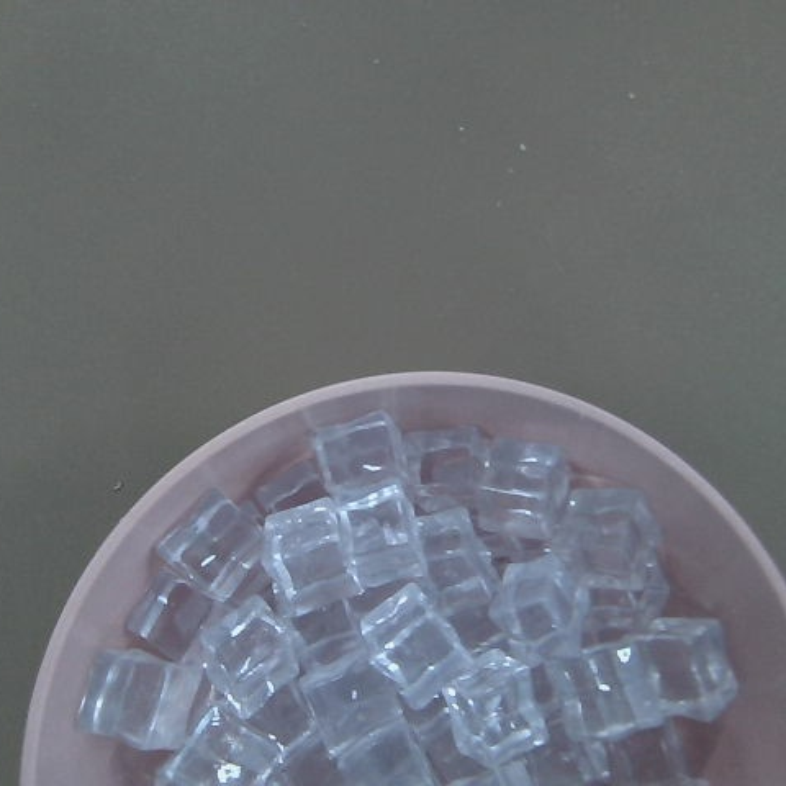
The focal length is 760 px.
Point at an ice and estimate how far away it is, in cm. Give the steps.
Position in the image: (141, 695)
Opposite edges: (87, 685), (188, 713)
Apparent size = sqrt((188 - 87)^2 + (713 - 685)^2) = 105 px
Physical size: about 2.9 cm
Depth = focal length * physical size / apparent size = 760 * 2.9 / 105 = 21.0 cm
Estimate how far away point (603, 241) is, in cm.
29.8
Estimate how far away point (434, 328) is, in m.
0.294
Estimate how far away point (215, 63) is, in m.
0.299
